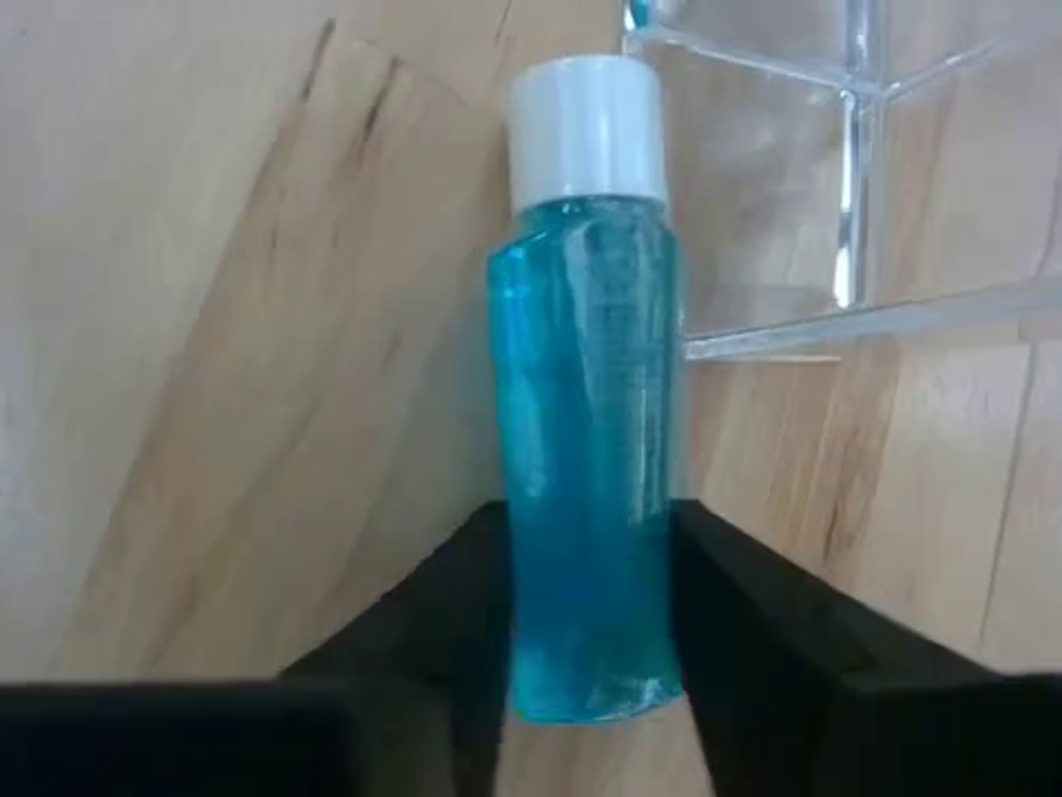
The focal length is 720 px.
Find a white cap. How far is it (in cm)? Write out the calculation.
Location: (582, 114)
Opposite edges: (510, 134), (660, 127)
Apparent size = √((660 − 510)² + (134 − 127)²) = 150 px
Real size ≈ 2.0 cm
Depth = focal length × real size / apparent size = 720 × 2.0 / 150 = 9.6 cm
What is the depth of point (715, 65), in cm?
12.5
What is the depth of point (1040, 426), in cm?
16.5
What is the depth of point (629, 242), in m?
0.091
